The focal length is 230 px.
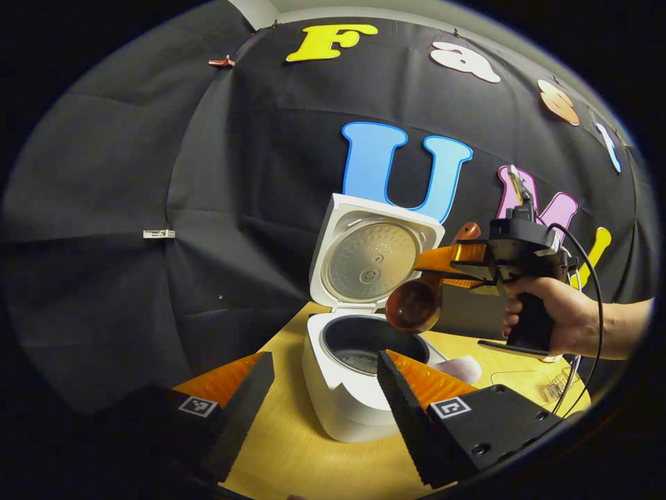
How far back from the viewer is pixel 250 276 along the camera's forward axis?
70.6 centimetres

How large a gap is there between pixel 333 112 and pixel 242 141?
282 millimetres

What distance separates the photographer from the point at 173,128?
409 millimetres

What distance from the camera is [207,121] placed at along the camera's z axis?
497mm

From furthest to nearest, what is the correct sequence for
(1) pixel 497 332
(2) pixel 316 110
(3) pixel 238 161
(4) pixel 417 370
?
(1) pixel 497 332, (3) pixel 238 161, (2) pixel 316 110, (4) pixel 417 370

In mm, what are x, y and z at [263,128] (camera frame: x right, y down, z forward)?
(-197, -400, 533)

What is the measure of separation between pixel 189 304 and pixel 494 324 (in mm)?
1088

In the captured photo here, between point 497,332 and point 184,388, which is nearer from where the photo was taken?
point 184,388

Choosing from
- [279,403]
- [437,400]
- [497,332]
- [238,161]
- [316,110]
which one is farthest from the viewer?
[497,332]

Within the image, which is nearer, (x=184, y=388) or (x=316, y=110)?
(x=184, y=388)

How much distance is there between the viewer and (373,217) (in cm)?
35.7

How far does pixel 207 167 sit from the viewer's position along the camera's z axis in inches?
21.55

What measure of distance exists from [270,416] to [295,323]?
368 millimetres

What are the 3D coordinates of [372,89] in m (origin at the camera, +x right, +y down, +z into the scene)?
(0.107, -0.481, 0.441)

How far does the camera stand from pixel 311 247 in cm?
64.5

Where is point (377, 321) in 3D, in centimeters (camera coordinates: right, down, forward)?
(9.7, 17.5, 45.6)

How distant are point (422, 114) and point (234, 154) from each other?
54.3 cm

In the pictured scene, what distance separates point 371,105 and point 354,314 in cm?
58.0

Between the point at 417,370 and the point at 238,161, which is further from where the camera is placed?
the point at 238,161

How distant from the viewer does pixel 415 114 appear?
443 mm

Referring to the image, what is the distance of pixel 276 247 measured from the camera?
674 mm

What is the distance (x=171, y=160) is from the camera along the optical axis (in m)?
0.45

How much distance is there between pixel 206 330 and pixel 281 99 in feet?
2.91
